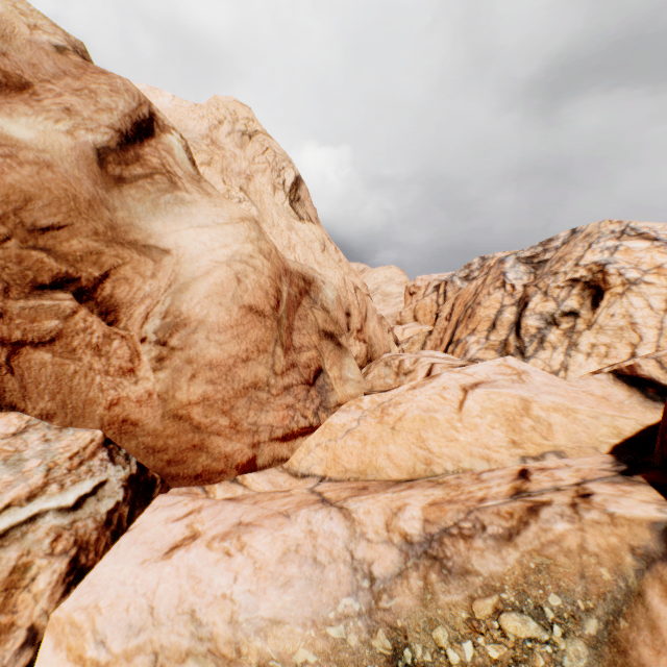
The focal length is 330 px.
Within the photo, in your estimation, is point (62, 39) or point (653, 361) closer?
point (653, 361)

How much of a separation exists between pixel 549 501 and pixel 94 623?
664 centimetres

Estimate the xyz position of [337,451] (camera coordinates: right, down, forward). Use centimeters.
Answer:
(10, 322, 907)

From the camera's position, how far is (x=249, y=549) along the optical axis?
590 cm

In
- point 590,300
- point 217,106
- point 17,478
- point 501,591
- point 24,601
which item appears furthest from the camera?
point 590,300

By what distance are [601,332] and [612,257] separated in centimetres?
434

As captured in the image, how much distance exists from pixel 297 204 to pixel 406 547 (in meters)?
16.1

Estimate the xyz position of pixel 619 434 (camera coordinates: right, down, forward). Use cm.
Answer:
(599, 211, 698)

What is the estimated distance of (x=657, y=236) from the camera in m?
17.3

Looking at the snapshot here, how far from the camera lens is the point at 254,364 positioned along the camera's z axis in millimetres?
8453

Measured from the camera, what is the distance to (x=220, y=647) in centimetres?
457

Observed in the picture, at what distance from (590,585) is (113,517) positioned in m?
7.56

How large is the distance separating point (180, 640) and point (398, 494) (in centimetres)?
393

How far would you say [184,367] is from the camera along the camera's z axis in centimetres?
755

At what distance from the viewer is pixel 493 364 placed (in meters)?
10.2

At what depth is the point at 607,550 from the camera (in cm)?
379

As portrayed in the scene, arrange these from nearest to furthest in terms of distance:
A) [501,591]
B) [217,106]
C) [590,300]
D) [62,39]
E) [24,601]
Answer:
[501,591] → [24,601] → [62,39] → [217,106] → [590,300]

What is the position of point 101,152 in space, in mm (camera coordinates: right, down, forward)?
(-5280, -4117, 7594)

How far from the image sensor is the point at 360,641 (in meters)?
4.44

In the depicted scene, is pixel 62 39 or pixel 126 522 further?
pixel 62 39

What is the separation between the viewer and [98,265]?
7047mm

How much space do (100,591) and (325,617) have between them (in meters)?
3.58
